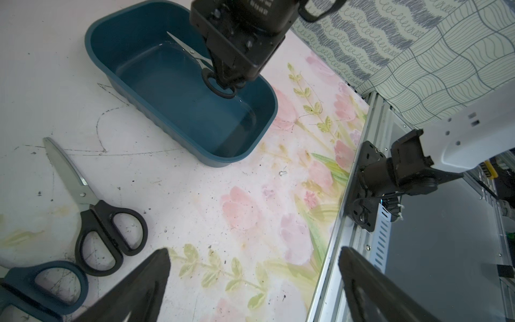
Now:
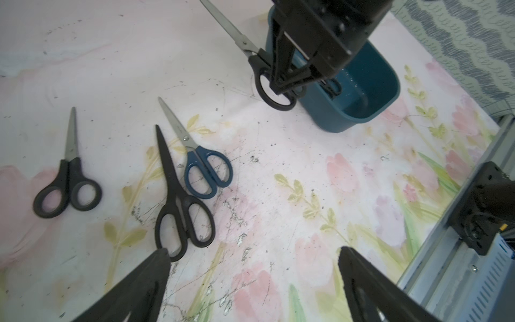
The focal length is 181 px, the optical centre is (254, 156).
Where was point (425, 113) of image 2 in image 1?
[312, 110]
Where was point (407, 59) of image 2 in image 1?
[288, 57]
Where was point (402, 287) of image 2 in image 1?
[317, 301]
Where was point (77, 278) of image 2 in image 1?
out of view
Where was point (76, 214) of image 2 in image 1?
out of view
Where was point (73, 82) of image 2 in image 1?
out of view
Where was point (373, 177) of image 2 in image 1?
[274, 199]
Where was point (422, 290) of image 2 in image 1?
[333, 292]
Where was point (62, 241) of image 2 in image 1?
out of view
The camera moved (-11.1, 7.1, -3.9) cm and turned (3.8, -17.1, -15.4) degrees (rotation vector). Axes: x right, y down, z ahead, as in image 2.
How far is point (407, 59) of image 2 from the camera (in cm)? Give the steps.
Same point in image 1: (288, 57)
Lens distortion: small, but non-square pixels can throw off triangulation
Depth by eye ≈ 44.7 cm
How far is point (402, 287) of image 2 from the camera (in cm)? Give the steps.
Same point in image 1: (317, 301)
Lens distortion: small, but non-square pixels can throw off triangulation
Depth by eye ≈ 27.0 cm
